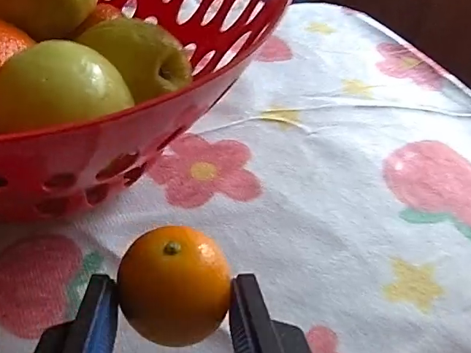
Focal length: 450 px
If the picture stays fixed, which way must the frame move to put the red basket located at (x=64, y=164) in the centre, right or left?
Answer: left
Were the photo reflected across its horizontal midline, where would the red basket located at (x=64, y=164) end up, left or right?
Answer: left
